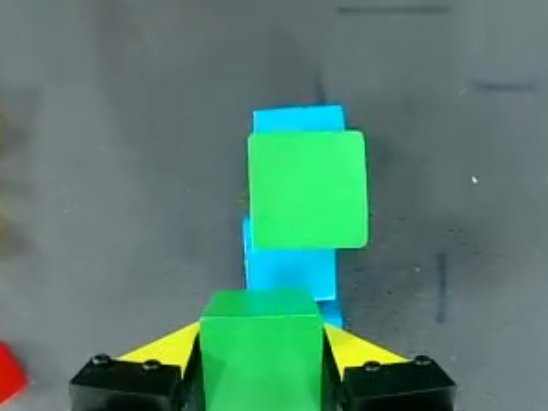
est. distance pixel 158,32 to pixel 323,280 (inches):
5
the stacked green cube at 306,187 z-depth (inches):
4
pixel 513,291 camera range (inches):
6
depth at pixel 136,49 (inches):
6
